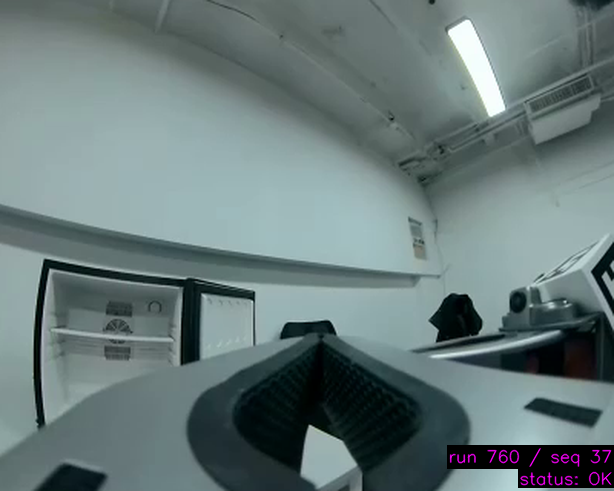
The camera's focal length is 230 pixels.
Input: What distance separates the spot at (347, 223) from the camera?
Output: 7 ft
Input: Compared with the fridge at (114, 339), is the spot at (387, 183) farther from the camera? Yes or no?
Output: yes
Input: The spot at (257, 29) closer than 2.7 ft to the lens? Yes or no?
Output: no
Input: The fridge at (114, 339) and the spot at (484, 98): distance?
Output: 10 ft
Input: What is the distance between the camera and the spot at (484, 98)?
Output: 5 ft
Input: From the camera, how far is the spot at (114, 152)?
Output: 3 ft
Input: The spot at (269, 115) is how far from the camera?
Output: 5 ft
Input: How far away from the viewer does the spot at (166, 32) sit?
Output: 4 ft
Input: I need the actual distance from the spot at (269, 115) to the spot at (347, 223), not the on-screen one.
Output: 4 ft
